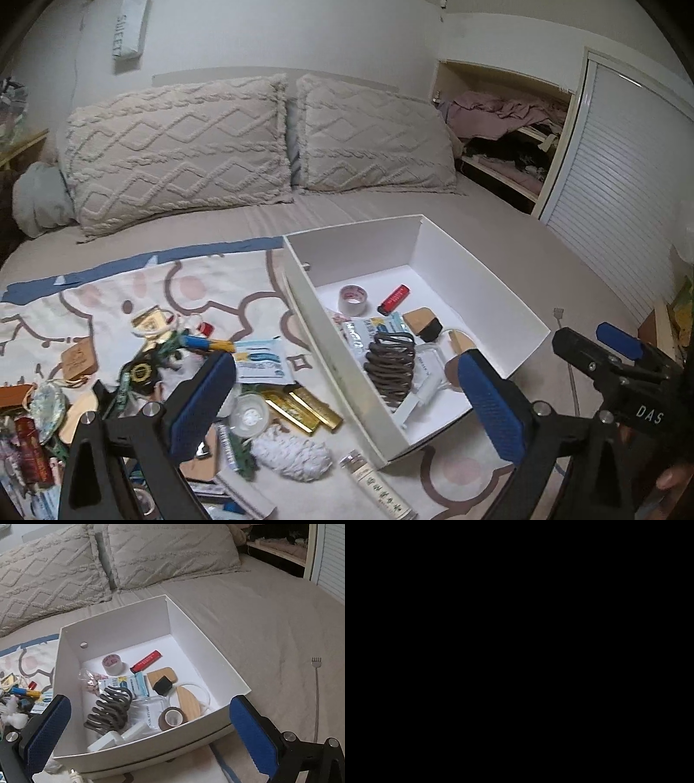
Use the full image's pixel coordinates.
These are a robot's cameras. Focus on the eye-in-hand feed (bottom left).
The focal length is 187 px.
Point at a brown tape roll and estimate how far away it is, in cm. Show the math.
Location: (172, 717)
Opposite edges: (157, 722), (184, 712)
Span in the image = √((184 - 157)² + (722 - 712)²) = 29 px
Physical span ≈ 4.4 cm
Distance = focal length · physical span / span in the image = 187 · 4.4 / 29 = 28.4 cm
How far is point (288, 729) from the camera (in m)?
0.24
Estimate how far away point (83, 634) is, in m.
0.42
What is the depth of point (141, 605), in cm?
42.2
